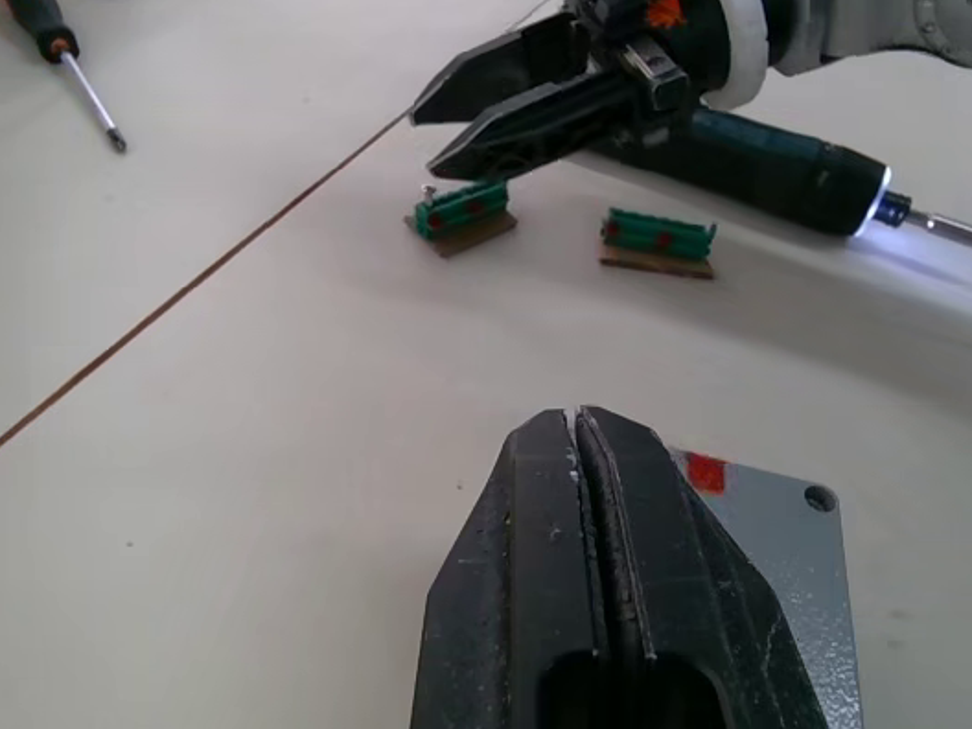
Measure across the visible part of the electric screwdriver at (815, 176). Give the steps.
Actual span ~ 3.9 cm
Opposite edges: (798, 224), (827, 144)
Span in the image = sqrt((827 - 798)**2 + (224 - 144)**2) = 85 px
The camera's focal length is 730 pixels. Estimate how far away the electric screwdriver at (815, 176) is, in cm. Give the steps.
Depth = focal length * actual span / span in the image = 730 * 3.9 / 85 = 33.5 cm
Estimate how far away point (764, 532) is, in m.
0.17
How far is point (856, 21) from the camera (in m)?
0.27
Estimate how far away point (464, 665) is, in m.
0.06
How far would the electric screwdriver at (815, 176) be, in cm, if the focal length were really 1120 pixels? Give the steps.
Depth = focal length * actual span / span in the image = 1120 * 3.9 / 85 = 51.4 cm
